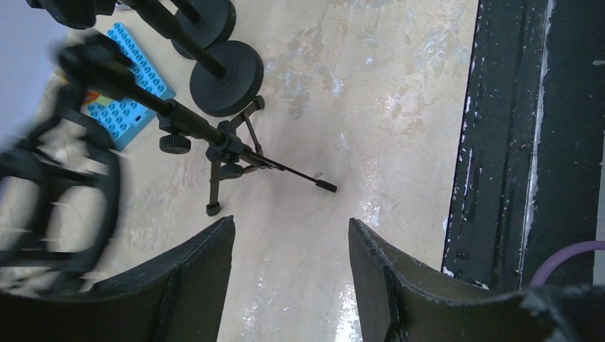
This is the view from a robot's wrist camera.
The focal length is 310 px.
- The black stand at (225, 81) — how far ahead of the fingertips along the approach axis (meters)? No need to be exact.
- 0.28 meters
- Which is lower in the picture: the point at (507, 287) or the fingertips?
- The point at (507, 287)
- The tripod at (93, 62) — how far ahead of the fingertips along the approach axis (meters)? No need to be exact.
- 0.08 meters
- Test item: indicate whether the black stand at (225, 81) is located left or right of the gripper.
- Left
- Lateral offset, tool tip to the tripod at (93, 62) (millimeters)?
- 112 millimeters left
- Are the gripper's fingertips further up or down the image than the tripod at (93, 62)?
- Down
